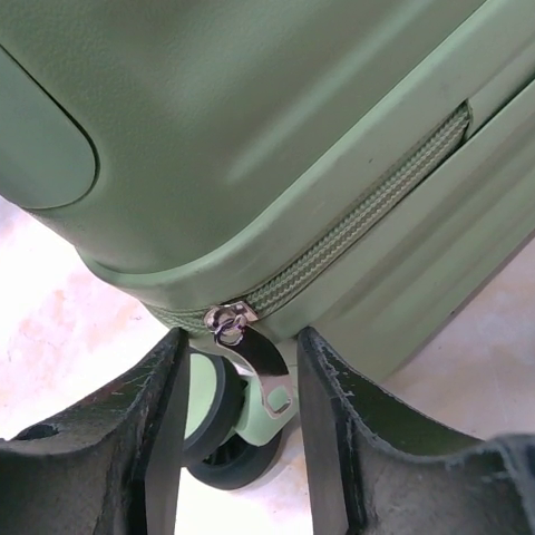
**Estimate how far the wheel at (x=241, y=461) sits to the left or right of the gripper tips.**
0.5 cm left.

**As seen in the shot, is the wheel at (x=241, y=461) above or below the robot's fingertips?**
Below.

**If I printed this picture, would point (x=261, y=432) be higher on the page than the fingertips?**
No.

